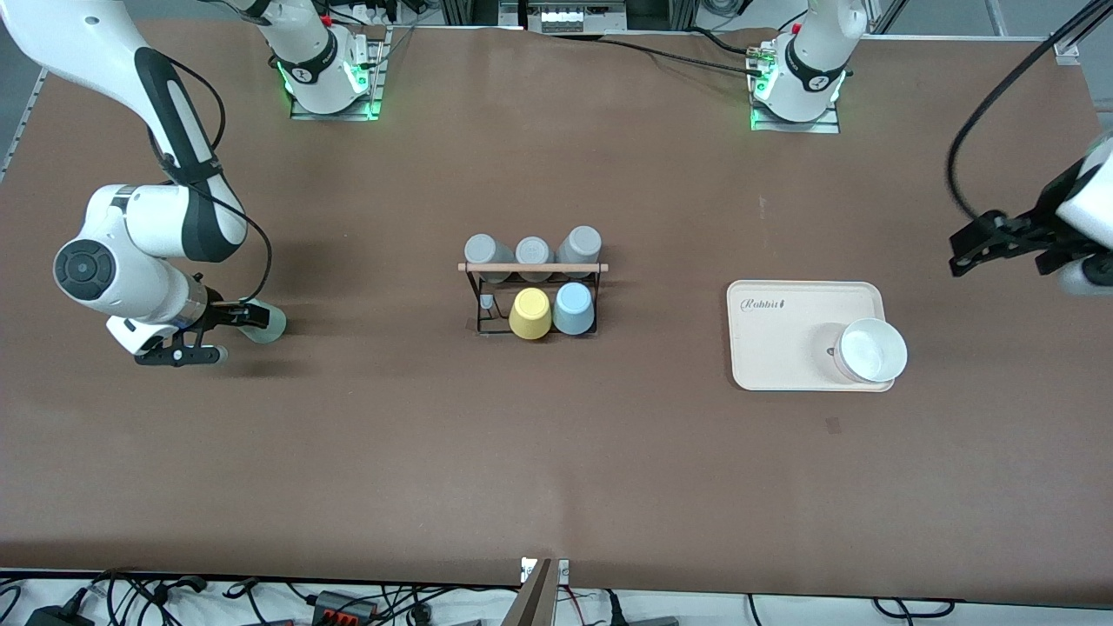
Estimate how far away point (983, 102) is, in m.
1.282
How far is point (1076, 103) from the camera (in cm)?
128.8
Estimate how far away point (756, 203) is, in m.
1.193
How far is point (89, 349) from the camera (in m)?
1.097
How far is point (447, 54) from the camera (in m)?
1.321
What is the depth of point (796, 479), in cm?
101.3
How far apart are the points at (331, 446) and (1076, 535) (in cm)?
132.4
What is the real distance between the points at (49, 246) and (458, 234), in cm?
84.0
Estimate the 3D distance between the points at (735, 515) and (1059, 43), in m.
1.366
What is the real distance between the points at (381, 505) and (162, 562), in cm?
37.5
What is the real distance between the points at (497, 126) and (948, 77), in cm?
104.0
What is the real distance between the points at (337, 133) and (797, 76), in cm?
98.7
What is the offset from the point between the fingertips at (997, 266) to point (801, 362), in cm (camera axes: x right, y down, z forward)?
-1.5, 14.6, 46.3
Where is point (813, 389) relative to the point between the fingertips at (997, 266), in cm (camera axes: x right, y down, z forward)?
0.1, 19.5, 44.6
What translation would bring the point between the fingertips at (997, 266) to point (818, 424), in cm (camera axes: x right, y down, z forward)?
0.2, 25.7, 42.7
